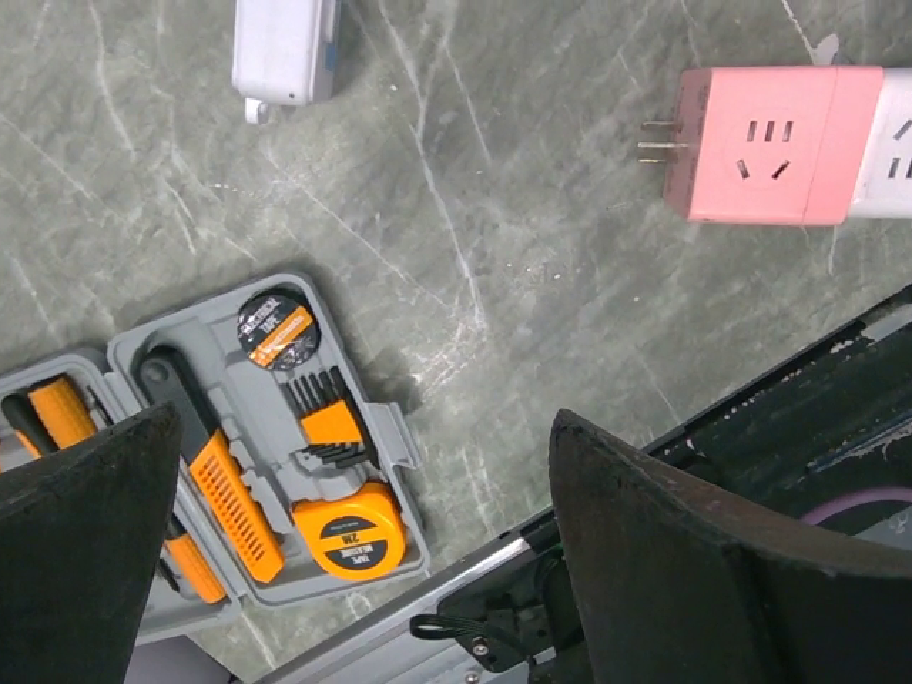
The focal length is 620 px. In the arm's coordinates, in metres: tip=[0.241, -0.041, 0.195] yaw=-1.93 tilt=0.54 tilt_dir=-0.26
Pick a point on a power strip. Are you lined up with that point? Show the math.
Power strip: pixel (805, 146)
Where the gripper would land: (402, 258)
Offset right in the picture ≈ 0.158 m
Offset up in the picture ≈ 0.061 m
Picture right, in the arm's axes = (cos(yaw), sin(yaw)) = (cos(-1.93), sin(-1.93)) = (-0.352, -0.936)
Picture up, in the arm's axes = (-sin(yaw), cos(yaw)) = (0.936, -0.352)
Move = offset right * picture right + offset up * picture up = 0.158 * (-0.352, -0.936) + 0.061 * (0.936, -0.352) = (0.001, -0.169) m
Goal = tip + move = (0.241, -0.041) + (0.001, -0.169) = (0.242, -0.210) m
Distance to move = sqrt(0.001^2 + (-0.169)^2) = 0.169 m
Lined up (within 0.02 m)? 0.169 >= 0.02, so no
